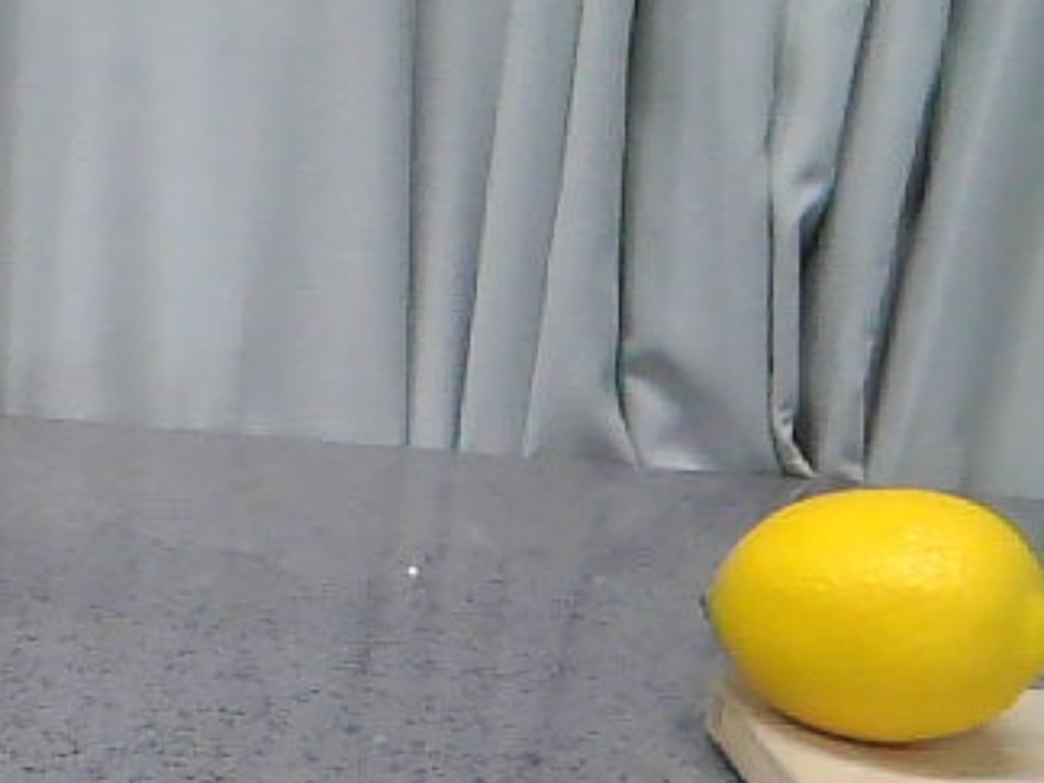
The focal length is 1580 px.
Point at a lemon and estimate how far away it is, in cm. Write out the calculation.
Position in the image: (887, 613)
Endpoints: (749, 683), (1025, 544)
Apparent size = √((1025 − 749)² + (683 − 544)²) = 309 px
Actual size ≈ 7.6 cm
Distance from the camera = focal length × actual size ÷ apparent size = 1580 × 7.6 ÷ 309 = 38.9 cm
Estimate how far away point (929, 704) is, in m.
0.396
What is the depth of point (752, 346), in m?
0.776
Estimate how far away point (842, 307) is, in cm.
77.3
